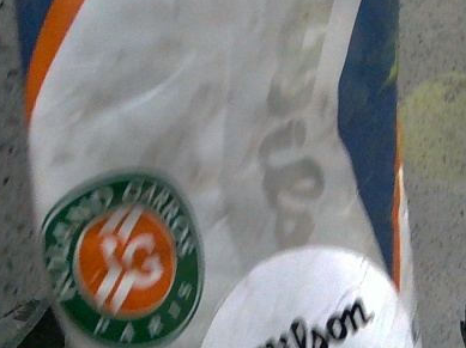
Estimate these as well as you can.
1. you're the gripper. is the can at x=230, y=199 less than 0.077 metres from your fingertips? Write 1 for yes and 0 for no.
1
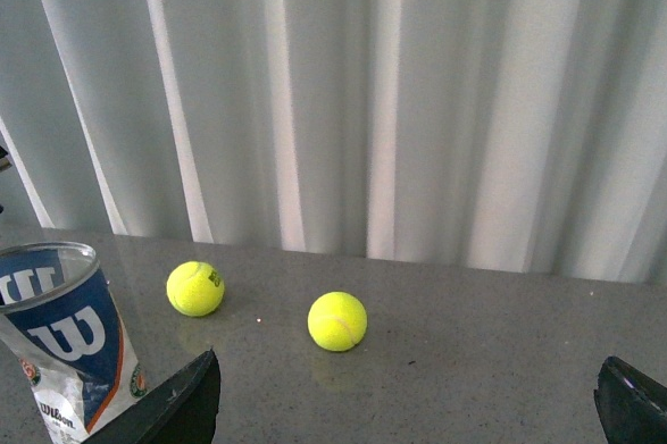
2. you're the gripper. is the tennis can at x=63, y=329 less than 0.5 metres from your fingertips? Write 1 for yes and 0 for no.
1
